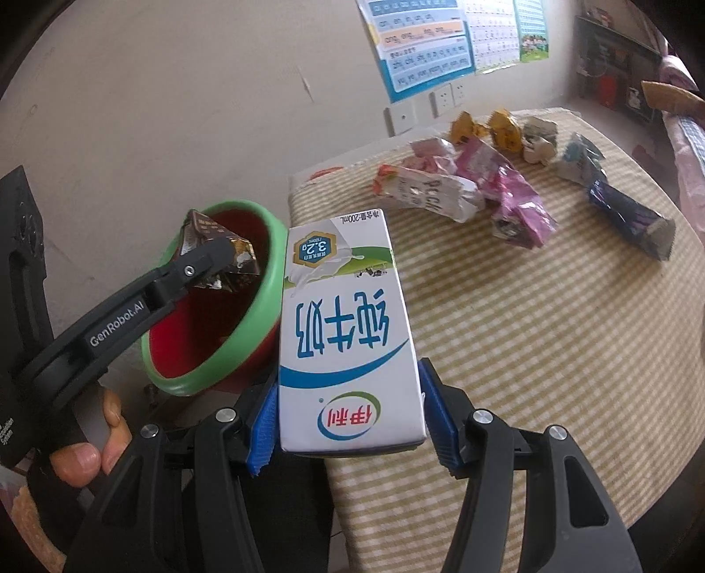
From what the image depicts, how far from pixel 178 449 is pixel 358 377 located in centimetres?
6.6

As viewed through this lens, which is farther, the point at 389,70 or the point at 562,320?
the point at 389,70

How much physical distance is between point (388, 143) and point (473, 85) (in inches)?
25.71

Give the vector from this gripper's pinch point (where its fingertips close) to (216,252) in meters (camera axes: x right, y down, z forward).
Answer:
(-0.079, -0.062, 0.011)

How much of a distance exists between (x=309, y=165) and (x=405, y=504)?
61.2 cm

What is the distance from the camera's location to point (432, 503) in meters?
0.136

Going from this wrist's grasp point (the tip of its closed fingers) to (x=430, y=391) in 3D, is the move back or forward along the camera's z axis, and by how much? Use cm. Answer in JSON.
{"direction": "back", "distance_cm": 4.0}

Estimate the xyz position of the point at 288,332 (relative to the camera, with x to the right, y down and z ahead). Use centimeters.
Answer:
(-2.6, 1.4, 10.5)

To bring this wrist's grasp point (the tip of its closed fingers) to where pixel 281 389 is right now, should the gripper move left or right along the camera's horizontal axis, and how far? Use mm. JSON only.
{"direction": "left", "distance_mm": 28}

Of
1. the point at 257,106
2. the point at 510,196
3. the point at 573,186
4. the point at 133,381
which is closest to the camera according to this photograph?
the point at 510,196

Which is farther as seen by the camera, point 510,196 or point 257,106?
point 257,106

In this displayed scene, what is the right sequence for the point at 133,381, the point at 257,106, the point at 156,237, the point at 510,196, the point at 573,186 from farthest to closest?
1. the point at 133,381
2. the point at 156,237
3. the point at 257,106
4. the point at 573,186
5. the point at 510,196

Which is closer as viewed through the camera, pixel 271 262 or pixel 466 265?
pixel 466 265

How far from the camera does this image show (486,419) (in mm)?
70

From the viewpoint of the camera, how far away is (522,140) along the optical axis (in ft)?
0.785

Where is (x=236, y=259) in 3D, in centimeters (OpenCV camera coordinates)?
(-7.2, -2.3, 15.4)

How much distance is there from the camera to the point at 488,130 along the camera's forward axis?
282mm

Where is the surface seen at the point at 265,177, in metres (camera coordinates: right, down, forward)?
(-0.185, -0.252, 0.511)

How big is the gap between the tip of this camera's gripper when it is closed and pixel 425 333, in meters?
0.088

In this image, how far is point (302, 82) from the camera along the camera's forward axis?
406 mm

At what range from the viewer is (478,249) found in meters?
0.220

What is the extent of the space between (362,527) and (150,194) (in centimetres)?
57.6

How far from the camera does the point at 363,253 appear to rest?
117 mm

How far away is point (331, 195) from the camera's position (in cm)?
31.5

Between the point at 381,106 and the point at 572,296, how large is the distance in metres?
0.605

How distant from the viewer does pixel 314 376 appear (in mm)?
93

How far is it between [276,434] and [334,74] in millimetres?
618
